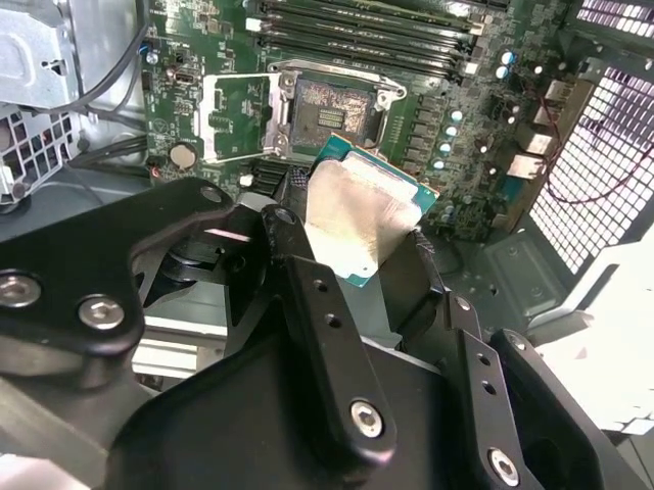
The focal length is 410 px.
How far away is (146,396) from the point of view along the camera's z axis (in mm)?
62

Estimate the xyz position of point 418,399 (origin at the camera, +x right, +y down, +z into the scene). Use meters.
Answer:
(0.018, 0.031, 0.080)

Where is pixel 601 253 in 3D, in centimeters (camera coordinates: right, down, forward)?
(14.9, 0.6, 21.7)

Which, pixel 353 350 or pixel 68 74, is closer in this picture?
pixel 353 350

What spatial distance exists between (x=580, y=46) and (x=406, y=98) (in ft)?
0.39

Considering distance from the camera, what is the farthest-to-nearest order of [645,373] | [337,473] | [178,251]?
1. [645,373]
2. [178,251]
3. [337,473]

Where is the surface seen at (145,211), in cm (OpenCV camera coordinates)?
(-3.8, -0.7, 8.5)

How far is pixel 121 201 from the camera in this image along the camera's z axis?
0.09m

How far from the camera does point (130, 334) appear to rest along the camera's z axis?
61 mm

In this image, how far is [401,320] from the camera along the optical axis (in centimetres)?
13.2

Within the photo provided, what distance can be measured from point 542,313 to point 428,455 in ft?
0.70

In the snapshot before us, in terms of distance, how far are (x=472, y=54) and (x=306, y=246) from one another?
0.761 ft

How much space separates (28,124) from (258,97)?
15.8 cm

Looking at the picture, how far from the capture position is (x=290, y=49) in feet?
0.93

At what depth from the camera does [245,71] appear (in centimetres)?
29.4

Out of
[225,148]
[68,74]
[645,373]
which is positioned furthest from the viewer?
[645,373]

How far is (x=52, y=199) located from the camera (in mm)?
323

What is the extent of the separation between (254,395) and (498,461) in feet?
0.14

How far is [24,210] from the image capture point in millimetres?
303

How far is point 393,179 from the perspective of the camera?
138mm

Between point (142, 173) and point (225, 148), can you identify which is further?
point (142, 173)

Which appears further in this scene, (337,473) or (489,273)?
(489,273)

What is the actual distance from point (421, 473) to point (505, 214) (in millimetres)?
310
